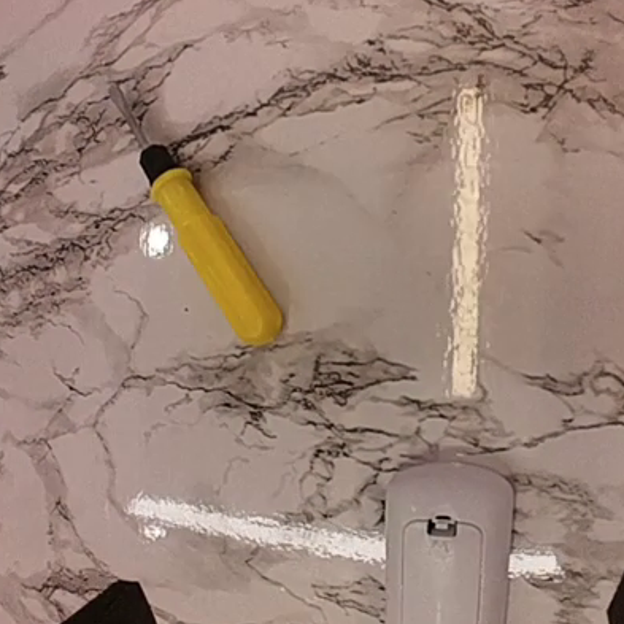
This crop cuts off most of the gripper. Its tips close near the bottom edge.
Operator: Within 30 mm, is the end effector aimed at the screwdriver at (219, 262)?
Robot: no
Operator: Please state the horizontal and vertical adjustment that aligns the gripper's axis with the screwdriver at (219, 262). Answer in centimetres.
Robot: left by 6.0 cm / up by 2.3 cm
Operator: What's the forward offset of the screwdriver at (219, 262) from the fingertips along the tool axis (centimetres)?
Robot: 13.2 cm
